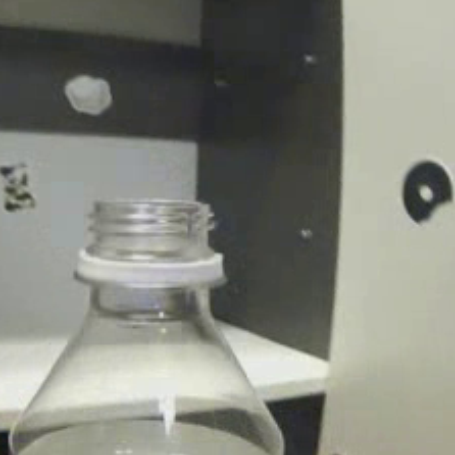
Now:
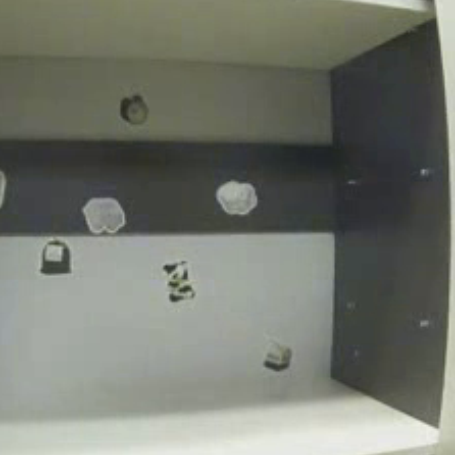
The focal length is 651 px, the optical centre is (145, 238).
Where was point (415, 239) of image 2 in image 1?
[294, 140]
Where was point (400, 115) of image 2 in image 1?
[281, 12]
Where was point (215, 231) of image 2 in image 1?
[61, 131]
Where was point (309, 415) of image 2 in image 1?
[164, 345]
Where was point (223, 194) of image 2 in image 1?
[73, 90]
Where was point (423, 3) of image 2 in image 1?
out of view
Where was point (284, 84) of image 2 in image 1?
out of view
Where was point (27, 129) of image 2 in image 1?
out of view
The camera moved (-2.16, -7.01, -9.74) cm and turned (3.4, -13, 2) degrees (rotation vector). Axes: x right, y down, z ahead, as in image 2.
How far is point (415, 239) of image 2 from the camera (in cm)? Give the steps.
Match in image 1: (294, 140)
Lens distortion: too large to triangulate
Depth by eye ≈ 58.1 cm
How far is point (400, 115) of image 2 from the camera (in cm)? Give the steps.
Match in image 1: (281, 12)
Lens distortion: too large to triangulate
Depth by eye ≈ 60.5 cm
